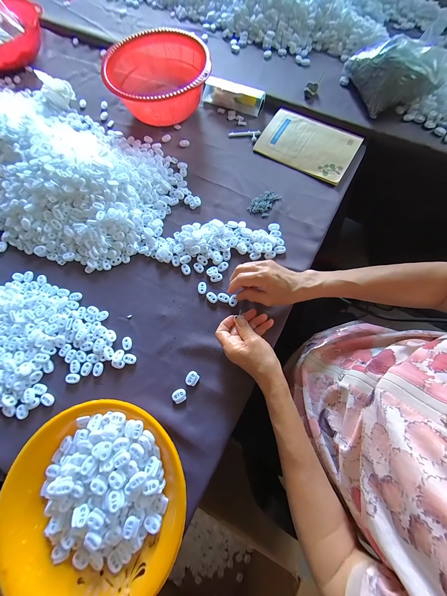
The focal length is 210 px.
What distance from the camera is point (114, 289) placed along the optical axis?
40.6cm

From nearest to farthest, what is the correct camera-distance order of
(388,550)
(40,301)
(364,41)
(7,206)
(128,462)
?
1. (388,550)
2. (128,462)
3. (40,301)
4. (7,206)
5. (364,41)

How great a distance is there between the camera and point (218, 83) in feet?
1.715

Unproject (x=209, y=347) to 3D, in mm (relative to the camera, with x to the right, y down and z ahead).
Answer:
(-25, 84, 363)

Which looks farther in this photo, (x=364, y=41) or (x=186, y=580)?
(x=186, y=580)

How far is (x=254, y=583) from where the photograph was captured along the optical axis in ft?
2.260

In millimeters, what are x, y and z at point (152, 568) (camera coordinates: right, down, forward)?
(-88, 336, 265)

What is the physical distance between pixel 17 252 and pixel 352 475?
0.678 metres

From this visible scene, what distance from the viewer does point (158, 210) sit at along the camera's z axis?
44.8cm

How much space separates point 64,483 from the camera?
0.924ft

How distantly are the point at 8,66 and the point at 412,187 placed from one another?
1.151m

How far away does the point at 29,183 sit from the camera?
425 mm

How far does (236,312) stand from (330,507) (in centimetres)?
27.8

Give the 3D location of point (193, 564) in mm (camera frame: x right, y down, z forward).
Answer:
(-97, 849, 678)

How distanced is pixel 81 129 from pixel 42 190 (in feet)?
0.804

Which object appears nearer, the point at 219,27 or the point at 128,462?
the point at 128,462

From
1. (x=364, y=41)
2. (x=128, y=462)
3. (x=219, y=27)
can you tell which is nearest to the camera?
(x=128, y=462)

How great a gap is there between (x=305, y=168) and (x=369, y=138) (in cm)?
17.3

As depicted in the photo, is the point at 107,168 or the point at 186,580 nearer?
the point at 107,168

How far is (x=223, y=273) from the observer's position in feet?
1.332

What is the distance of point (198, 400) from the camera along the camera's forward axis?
341 mm

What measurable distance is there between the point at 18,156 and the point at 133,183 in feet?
0.869

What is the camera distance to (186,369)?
1.165 feet
